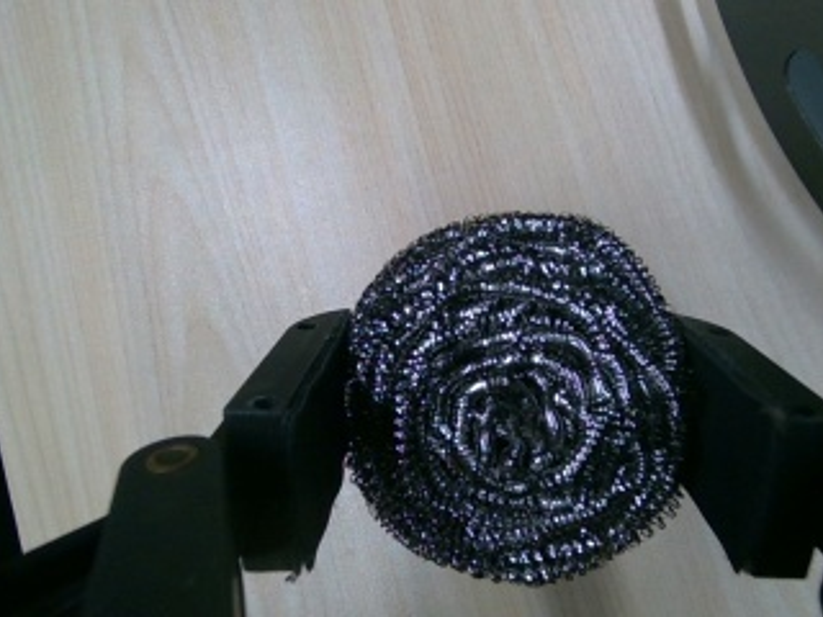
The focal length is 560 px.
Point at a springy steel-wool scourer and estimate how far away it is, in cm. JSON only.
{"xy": [513, 392], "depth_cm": 6.8}
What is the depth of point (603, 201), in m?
0.150
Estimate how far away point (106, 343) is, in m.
0.161
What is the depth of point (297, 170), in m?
0.159
